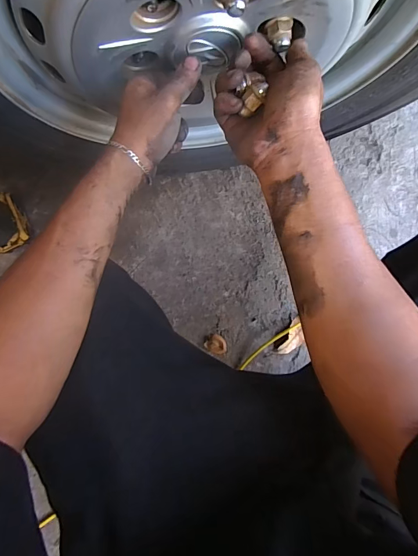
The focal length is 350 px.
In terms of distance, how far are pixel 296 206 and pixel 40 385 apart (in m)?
0.241

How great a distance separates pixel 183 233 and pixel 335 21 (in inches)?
18.93

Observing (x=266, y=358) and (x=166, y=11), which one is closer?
(x=166, y=11)

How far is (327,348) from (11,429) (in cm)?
24.5

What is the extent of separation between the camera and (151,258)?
0.726 metres

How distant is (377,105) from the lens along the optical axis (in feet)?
1.509

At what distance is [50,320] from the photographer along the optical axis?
0.834ft

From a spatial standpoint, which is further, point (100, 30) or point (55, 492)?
point (55, 492)

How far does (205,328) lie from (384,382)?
18.51 inches

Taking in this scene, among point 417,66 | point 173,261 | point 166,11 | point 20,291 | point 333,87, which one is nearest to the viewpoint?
point 20,291

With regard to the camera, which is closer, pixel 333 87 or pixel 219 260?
pixel 333 87

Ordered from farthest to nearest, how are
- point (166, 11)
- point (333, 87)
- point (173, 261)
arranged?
point (173, 261) > point (333, 87) > point (166, 11)

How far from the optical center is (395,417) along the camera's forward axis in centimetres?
28.4

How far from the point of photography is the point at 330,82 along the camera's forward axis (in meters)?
0.450

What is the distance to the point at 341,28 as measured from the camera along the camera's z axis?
1.017ft

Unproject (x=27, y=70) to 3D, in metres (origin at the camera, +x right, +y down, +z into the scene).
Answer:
(-0.202, -0.231, 0.348)

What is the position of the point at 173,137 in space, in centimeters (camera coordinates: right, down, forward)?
(-3.4, -13.1, 31.0)

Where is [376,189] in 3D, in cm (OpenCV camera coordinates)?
(34.6, -19.4, 76.7)

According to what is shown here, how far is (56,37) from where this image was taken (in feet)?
0.900

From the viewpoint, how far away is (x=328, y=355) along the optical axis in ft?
1.005

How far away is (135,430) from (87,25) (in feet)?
1.089

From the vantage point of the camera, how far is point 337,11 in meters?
0.287

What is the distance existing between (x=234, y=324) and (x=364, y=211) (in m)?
0.361
